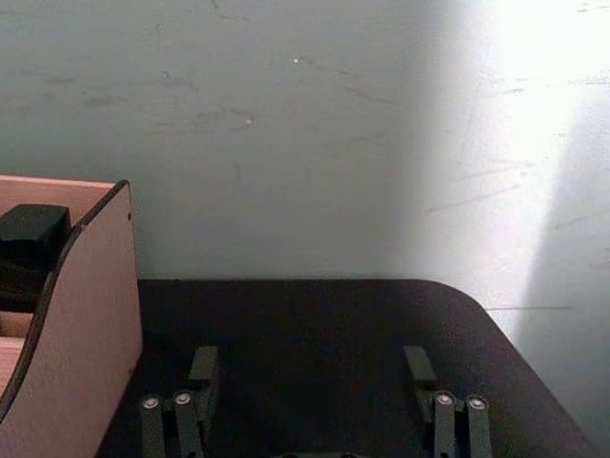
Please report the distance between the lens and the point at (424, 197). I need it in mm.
437 millimeters.
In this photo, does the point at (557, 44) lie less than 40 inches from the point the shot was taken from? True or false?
True.
